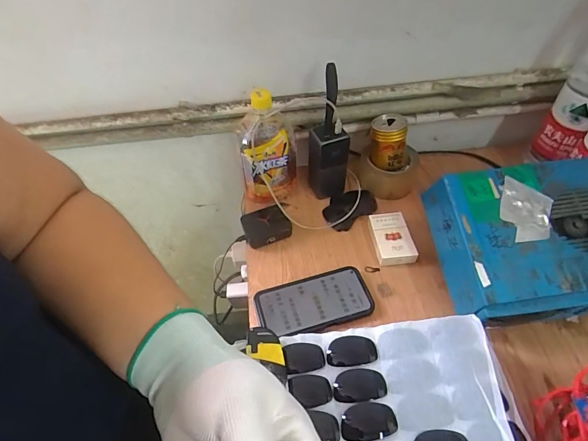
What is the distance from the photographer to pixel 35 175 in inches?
11.02

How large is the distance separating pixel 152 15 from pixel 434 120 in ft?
1.678

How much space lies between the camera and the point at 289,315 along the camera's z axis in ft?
1.709

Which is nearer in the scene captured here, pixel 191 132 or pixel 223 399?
pixel 223 399

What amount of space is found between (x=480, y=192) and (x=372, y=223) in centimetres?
16.9

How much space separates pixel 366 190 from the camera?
26.51 inches

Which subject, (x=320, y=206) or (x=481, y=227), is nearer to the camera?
(x=481, y=227)

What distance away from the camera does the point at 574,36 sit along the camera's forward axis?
62.8 centimetres

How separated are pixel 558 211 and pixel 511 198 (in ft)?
0.216

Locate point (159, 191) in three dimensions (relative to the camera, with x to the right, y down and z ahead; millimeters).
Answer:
(-284, -62, 764)

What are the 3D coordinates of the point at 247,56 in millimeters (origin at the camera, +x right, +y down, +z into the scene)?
(-75, -261, 585)

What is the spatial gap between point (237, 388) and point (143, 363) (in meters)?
0.086

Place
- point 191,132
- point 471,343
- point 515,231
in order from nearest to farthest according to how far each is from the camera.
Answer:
point 471,343
point 515,231
point 191,132

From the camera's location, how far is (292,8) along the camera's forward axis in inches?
19.12

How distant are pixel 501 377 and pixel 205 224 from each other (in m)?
0.657

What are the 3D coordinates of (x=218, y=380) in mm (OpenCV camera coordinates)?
(-43, 91, 206)

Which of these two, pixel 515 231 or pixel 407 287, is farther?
pixel 407 287

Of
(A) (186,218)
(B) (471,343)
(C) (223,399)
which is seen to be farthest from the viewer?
(A) (186,218)

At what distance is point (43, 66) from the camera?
52.5 centimetres

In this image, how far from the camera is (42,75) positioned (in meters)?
0.535

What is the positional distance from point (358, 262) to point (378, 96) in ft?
0.945

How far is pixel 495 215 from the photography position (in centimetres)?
48.6

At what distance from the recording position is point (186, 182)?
760 mm
